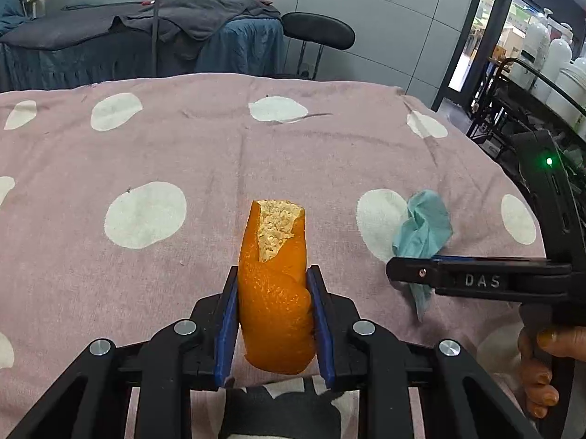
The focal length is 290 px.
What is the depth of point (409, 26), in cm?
95.8
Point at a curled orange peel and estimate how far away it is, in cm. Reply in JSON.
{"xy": [275, 298], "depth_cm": 9.6}
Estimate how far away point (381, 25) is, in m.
1.006
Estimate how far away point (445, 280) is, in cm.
14.2
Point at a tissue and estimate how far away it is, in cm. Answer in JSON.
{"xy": [424, 225], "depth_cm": 22.4}
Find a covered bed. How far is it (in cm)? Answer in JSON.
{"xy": [182, 29], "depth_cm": 63.7}
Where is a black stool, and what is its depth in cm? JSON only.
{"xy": [317, 29], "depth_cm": 102.4}
